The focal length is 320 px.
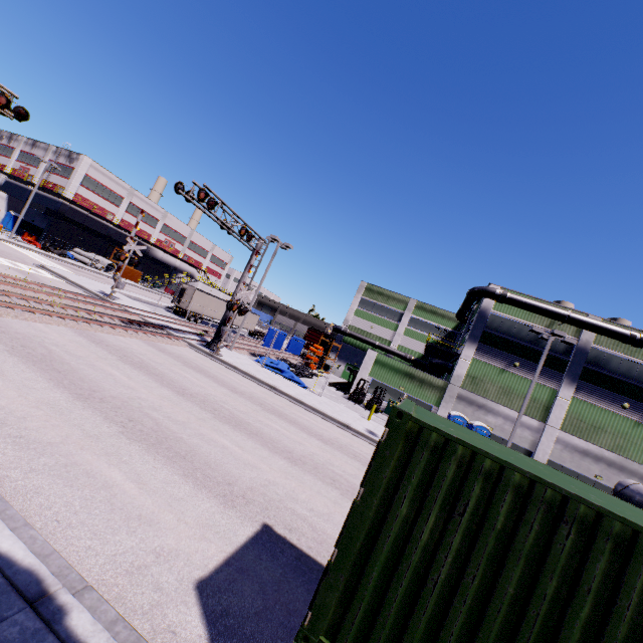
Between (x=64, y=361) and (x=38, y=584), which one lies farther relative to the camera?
(x=64, y=361)

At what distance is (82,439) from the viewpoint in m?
6.80

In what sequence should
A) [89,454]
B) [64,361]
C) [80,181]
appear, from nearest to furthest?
[89,454] < [64,361] < [80,181]

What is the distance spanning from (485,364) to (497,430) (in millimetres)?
5699

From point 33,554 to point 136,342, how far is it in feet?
47.0

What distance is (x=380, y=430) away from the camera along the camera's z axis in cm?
2055

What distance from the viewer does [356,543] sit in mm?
3055

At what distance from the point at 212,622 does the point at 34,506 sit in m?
3.09

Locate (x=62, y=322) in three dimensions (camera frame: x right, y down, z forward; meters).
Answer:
(-11.54, 0.02, 14.34)

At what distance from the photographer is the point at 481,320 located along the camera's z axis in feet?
96.7

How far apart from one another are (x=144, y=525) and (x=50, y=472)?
6.27ft

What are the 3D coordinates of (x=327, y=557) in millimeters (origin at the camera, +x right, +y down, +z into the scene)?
(111, 4752, 6484)

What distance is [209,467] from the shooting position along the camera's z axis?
7.88 metres

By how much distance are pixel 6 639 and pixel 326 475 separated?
8.38 metres

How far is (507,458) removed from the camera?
10.4 ft

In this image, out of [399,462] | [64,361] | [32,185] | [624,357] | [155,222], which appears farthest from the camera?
[155,222]

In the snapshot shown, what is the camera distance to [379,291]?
49.3 metres

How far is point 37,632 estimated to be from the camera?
309 centimetres

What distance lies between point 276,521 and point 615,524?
6.07 metres

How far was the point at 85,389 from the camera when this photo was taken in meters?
9.11

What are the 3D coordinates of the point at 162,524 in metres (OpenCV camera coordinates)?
(-2.70, 3.45, 5.45)

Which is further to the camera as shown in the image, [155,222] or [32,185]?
[155,222]

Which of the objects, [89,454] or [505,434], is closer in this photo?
[89,454]
